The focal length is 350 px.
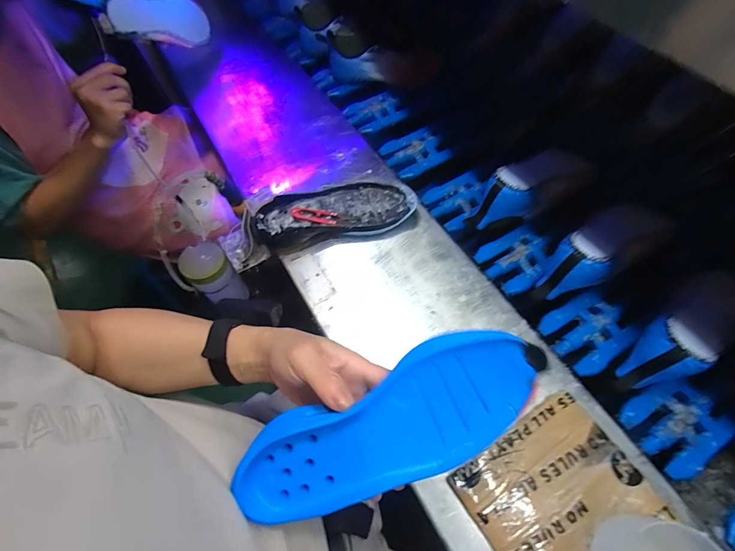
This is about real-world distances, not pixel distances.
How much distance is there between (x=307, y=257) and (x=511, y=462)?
1.232 feet

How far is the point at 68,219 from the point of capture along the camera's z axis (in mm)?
672

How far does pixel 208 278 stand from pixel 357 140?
0.362 meters

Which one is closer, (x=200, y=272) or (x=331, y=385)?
(x=331, y=385)

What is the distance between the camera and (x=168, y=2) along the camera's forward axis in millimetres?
646

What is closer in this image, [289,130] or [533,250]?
[533,250]

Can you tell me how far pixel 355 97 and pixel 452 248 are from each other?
479mm

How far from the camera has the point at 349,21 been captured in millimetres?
775

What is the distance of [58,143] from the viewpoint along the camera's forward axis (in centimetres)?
67.6

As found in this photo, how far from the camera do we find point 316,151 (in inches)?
25.63

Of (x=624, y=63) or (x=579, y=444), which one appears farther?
(x=624, y=63)

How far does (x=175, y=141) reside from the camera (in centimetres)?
87.7

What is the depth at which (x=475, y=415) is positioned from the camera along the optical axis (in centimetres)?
28.6

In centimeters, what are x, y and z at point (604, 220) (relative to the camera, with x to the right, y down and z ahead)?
(34.1, -8.0, 51.0)

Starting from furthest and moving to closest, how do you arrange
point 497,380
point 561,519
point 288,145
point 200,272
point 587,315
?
1. point 288,145
2. point 200,272
3. point 587,315
4. point 561,519
5. point 497,380

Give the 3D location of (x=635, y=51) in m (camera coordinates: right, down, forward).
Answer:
(0.519, -0.433, 0.684)

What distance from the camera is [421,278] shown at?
51.3cm

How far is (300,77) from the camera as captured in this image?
80.9cm

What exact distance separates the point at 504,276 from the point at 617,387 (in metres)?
0.199

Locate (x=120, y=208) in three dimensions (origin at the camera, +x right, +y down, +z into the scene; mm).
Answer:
(-514, -141, 737)

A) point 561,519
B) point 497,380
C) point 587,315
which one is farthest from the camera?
point 587,315

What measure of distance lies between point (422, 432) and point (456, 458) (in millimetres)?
33

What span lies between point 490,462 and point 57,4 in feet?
3.110
